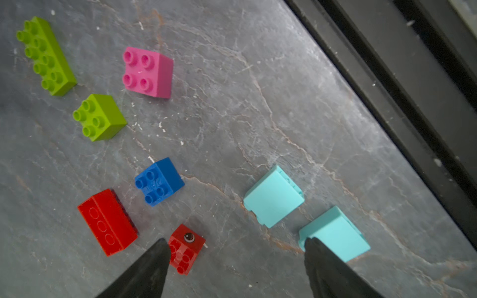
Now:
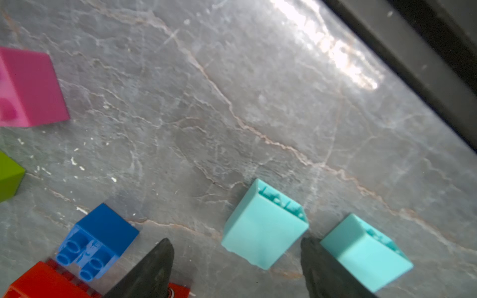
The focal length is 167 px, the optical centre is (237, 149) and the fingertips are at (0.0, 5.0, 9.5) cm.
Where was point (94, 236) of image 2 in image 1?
[163, 174]
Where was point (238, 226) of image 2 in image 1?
[257, 190]
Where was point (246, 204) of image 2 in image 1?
[266, 177]
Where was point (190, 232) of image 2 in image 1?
[219, 193]
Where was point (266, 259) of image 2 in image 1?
[271, 218]
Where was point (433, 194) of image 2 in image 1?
[393, 204]
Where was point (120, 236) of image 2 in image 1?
[175, 181]
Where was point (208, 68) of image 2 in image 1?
[264, 89]
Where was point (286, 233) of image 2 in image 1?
[289, 202]
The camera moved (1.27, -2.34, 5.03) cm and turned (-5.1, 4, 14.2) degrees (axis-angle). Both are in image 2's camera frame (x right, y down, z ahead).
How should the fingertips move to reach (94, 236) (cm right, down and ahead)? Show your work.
In image 1: (163, 174)
Lens distortion: small
With the camera's turn undone = (163, 174) rotated by (5.1, -4, -14.2) degrees = (157, 179)
Shift in x = 157 - 94 = 63 px
Pixels from centre = 157 - 237 = -80 px
Depth = (focal length · move right - pixels from centre · move ahead) / shift = (167 · 1.27 - (-80) · 5.03) / 63 = (212.09 - (-402.4)) / 63 = 614.49 / 63 = 9.8 cm
Right of the camera ≈ -8.3 cm
Down from the camera ≈ 4.7 cm
From the fingertips = (right, down, depth) - fingertips = (-8.3, 4.7, 9.8) - (0.0, 5.0, 9.5) = (-8.3, -0.3, 0.3) cm
Between the fingers? no
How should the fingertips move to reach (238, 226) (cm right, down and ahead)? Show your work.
In image 1: (257, 190)
Lens distortion: small
With the camera's turn undone = (257, 190) rotated by (5.1, -4, -14.2) degrees = (253, 170)
Shift in y = 170 - 226 = -56 px
Pixels from centre = 170 - 149 = 21 px
Depth = (focal length · move down - pixels from centre · move ahead) / shift = (167 · (-2.34) - 21 · 5.03) / (-56) = (-390.78 - 105.63) / (-56) = -496.41 / (-56) = 8.9 cm
Right of the camera ≈ 0.1 cm
Down from the camera ≈ 3.8 cm
From the fingertips = (right, down, depth) - fingertips = (0.1, 3.8, 8.9) - (0.0, 5.0, 9.5) = (0.1, -1.2, -0.6) cm
Between the fingers? maybe
